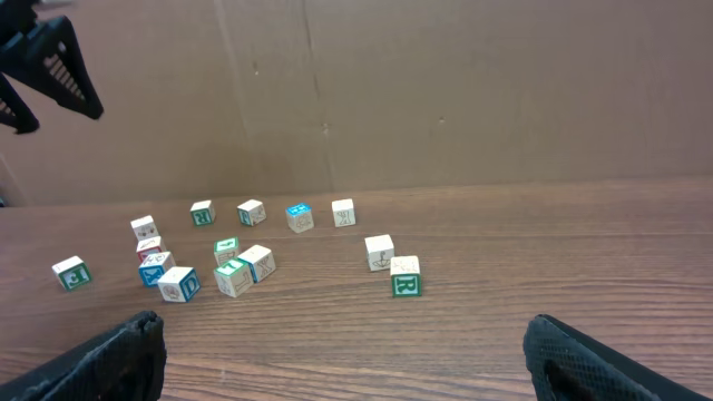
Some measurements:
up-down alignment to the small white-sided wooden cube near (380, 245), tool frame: down 0.152m
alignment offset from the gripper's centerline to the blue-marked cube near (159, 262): left 0.245m; down 0.189m
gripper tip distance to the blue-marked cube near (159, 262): 0.435m
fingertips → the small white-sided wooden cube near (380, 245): 0.326m
